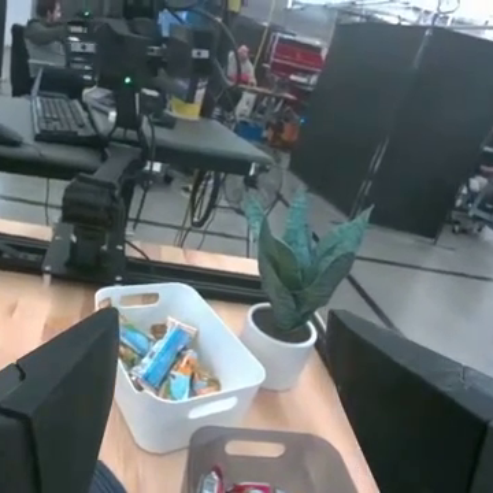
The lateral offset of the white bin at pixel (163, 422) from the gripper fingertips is one inch left.
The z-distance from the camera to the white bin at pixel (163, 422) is seventeen inches.
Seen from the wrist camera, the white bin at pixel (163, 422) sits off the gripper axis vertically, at ten inches down.
